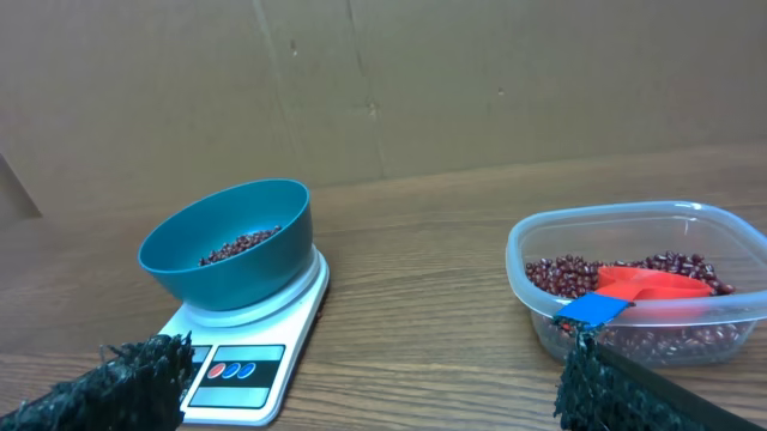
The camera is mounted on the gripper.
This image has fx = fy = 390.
Suppose the scale @ [248, 340] and a cup placed at the exact middle of the image trade positions. Which way does the cup travel, left or right? Left.
Swinging the camera to the left, is the scale @ [248, 340] lost from view earlier or later than the middle of the current shot? Later.
If the goal is to get the bowl @ [228, 285] nearer the photo's vertical midline, should I tap its right or left side? Left.
Does moving the bowl @ [228, 285] to the image centre require decreasing its x-coordinate? No.
